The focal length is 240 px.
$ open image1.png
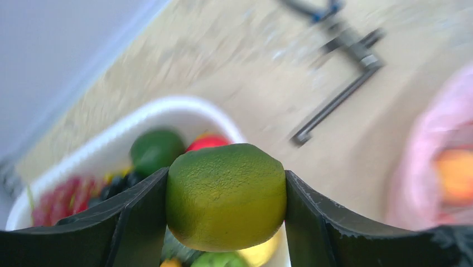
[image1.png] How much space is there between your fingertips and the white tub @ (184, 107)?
Approximately 17.5 centimeters.
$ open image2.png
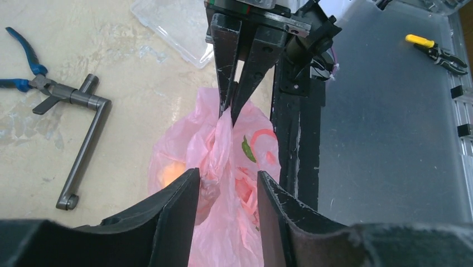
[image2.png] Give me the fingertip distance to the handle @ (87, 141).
That's about 34.8 centimeters.
